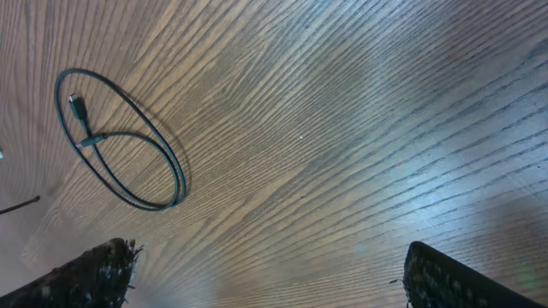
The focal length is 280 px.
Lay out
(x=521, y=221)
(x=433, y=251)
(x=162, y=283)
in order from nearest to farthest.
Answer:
(x=433, y=251), (x=521, y=221), (x=162, y=283)

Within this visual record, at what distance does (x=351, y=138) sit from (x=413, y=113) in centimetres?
4.4

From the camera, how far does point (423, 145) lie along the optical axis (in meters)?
0.185

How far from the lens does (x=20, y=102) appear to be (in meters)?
0.365

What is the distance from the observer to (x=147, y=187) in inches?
13.49

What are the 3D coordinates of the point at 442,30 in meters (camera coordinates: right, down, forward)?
(0.094, -0.067, 0.151)

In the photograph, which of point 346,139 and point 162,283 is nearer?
point 346,139

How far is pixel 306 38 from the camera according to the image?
182 mm

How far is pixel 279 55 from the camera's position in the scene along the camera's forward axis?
195mm

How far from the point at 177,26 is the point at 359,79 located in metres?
0.145

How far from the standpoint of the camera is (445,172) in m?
0.188

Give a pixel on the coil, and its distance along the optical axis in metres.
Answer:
(177, 178), 0.308 metres

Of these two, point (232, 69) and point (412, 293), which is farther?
point (232, 69)

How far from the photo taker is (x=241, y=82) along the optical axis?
218mm

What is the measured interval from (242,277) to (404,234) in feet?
0.712

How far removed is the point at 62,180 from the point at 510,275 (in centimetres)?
55.5

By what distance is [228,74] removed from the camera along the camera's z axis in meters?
0.219

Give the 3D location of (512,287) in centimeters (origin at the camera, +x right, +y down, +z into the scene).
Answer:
(18.3, 10.3, 21.0)
